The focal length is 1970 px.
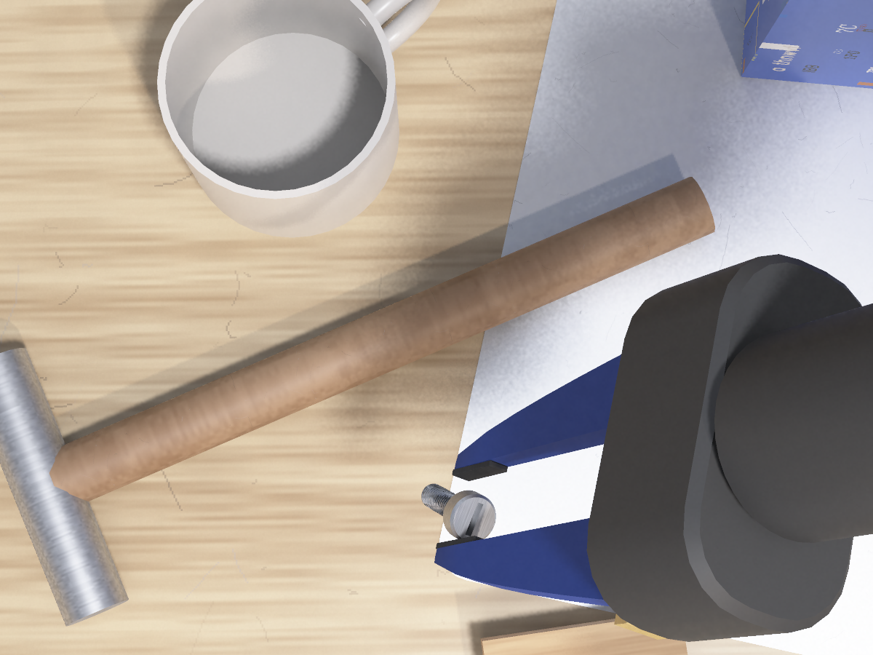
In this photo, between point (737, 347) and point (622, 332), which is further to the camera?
point (622, 332)

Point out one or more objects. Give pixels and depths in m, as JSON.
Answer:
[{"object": "bolt", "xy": [461, 511], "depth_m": 0.589}]

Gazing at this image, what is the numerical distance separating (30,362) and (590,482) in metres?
0.233

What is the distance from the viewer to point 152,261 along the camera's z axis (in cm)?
81.7

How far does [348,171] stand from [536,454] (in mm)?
196

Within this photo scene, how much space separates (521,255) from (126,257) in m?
0.164

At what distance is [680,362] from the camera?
475mm

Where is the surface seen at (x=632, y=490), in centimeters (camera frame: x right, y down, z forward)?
(4.7, 3.9, 47.4)

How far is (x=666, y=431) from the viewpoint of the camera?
0.470m

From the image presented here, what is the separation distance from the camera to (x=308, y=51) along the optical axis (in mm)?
824

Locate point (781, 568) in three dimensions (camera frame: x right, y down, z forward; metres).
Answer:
(0.081, 0.056, 0.460)

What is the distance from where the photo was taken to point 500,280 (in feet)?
2.593

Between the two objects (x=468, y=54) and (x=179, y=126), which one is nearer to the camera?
(x=179, y=126)

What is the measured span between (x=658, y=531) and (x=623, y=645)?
0.320m

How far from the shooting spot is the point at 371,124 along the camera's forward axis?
2.691 ft

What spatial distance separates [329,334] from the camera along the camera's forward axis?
793 mm

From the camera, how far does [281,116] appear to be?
82.1cm

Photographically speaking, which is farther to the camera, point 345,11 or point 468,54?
point 468,54
